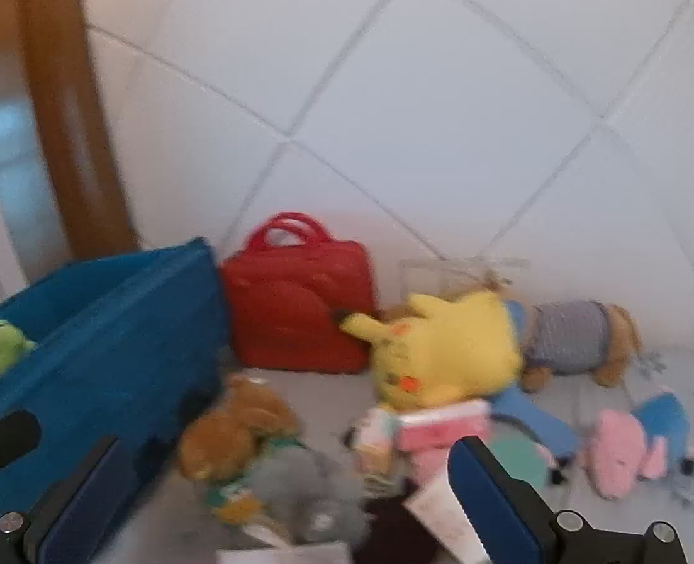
Input: Next: depth of point (127,220) minus depth of point (8,405). I need it in metres.
Output: approx. 0.569 meters
Input: Camera-to-point (423,325) range (metres)?
Output: approx. 0.528 meters
Input: Which is nearer to the camera, would you say: point (254,493) or point (207,46)?
Output: point (254,493)
Input: At what distance from the camera does point (472,56) appear (metres)?
Output: approx. 0.567 meters
